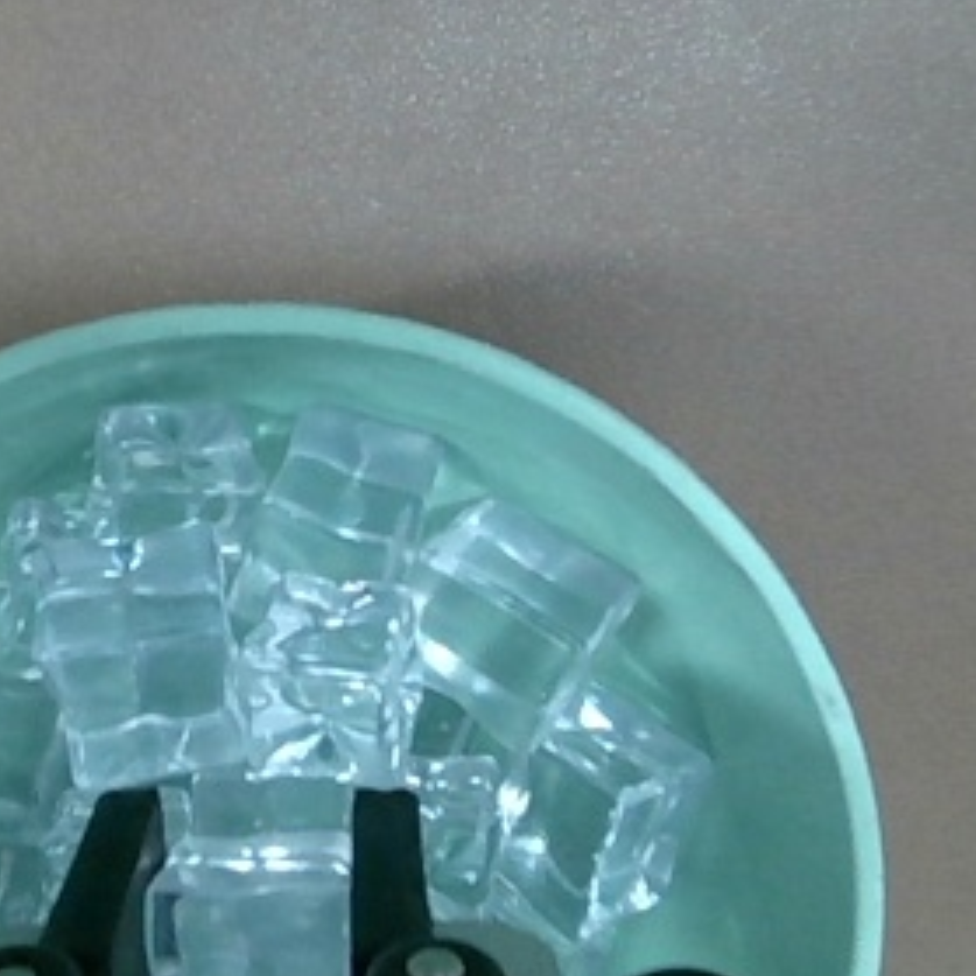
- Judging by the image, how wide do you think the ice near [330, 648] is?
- Just about 2.2 centimeters.
